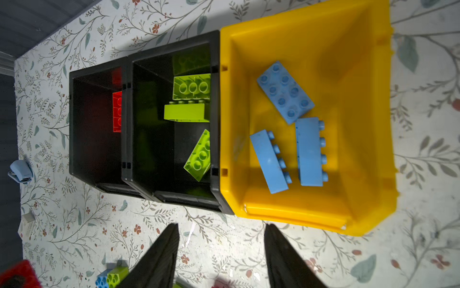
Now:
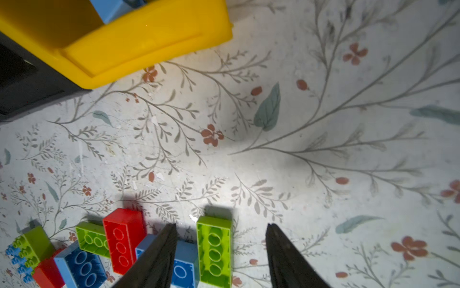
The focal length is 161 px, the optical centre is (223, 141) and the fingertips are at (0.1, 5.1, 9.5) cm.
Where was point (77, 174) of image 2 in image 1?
[182, 243]
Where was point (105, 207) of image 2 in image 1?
[197, 279]
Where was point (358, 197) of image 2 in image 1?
out of view
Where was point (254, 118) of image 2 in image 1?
[351, 269]
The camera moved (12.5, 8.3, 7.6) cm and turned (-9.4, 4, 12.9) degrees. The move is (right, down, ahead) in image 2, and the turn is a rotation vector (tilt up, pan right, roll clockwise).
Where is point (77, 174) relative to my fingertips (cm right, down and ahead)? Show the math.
Same point in image 1: (182, 243)
Lens distortion: small
Without the rotation = (182, 243) rotated by (9.4, -4, -12.9) degrees = (193, 218)
Parallax in x = 193 − 77 = 116 px
Pixels from centre = 193 − 223 = -30 px
Depth = (focal length × move right − pixels from centre × move ahead) / parallax = (161 × 12.5 − (-30) × 7.6) / 116 = (2012.5 − (-228)) / 116 = 2240.5 / 116 = 19.3 cm
Right of the camera ≈ -17.4 cm
Down from the camera ≈ 3.7 cm
Offset = (right, down, depth) − fingertips = (-17.4, 3.7, 19.3) − (0.1, 5.1, 9.5) = (-17.5, -1.4, 9.8) cm
If I closed now, would that point be between the fingertips? no
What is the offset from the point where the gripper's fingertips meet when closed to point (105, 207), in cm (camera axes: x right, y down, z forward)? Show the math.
Same point in image 1: (197, 279)
Lens distortion: small
Without the rotation = (197, 279) rotated by (9.4, -4, -12.9) degrees = (215, 242)
Parallax in x = 215 − 105 = 110 px
Pixels from centre = 215 − 223 = -8 px
Depth = (focal length × move right − pixels from centre × move ahead) / parallax = (161 × 12.5 − (-8) × 7.6) / 110 = (2012.5 − (-60.8)) / 110 = 2073.3 / 110 = 18.8 cm
Right of the camera ≈ -13.7 cm
Down from the camera ≈ 7.3 cm
Offset = (right, down, depth) − fingertips = (-13.7, 7.3, 18.8) − (0.1, 5.1, 9.5) = (-13.8, 2.2, 9.3) cm
If I closed now, would that point be between the fingertips? no
